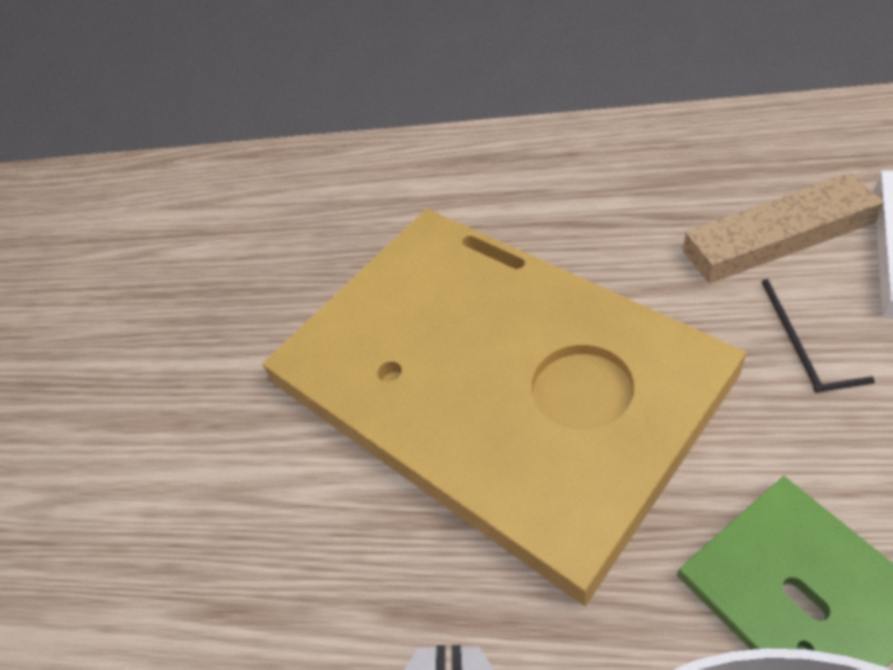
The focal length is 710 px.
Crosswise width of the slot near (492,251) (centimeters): 1.0
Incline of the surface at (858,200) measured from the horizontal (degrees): 0
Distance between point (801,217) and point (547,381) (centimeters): 18.5
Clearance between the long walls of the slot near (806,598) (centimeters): 1.0
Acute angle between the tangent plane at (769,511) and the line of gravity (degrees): 90
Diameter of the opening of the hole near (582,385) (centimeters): 5.2
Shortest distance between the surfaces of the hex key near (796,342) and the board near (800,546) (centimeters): 5.6
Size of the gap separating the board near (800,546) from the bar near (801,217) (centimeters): 12.9
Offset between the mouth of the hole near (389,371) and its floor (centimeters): 1.1
